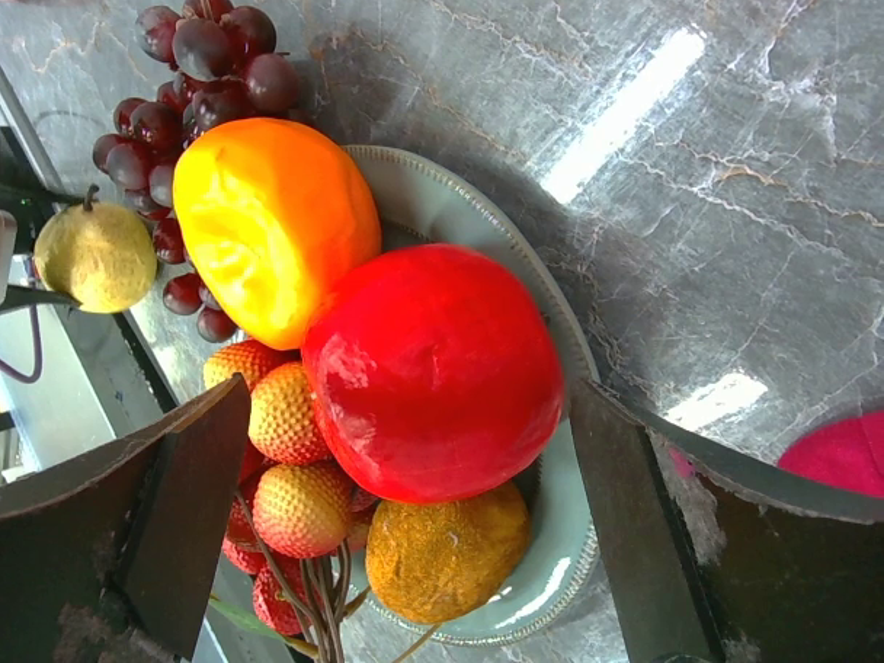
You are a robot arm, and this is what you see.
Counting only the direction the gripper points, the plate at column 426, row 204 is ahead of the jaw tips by 81 mm.
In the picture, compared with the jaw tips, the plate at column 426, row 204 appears higher.
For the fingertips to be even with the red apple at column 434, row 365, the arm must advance 5 mm.
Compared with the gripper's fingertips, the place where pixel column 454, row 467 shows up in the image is lower.
